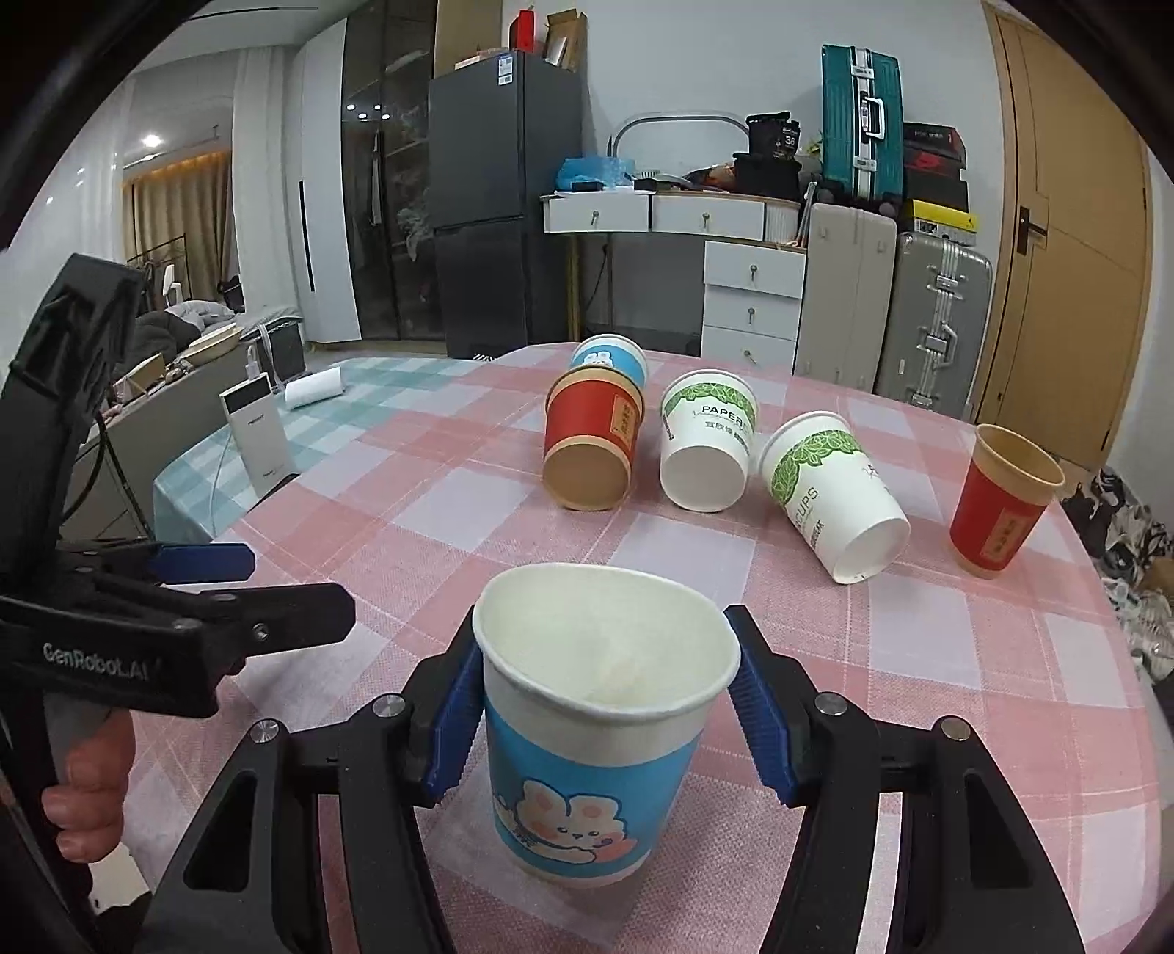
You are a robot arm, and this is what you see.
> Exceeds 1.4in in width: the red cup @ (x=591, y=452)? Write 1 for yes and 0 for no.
1
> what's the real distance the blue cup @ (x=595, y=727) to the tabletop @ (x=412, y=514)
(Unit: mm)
~256mm.
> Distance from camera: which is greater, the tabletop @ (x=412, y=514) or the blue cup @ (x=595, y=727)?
The tabletop.
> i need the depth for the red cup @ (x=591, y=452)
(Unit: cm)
~26.3cm.
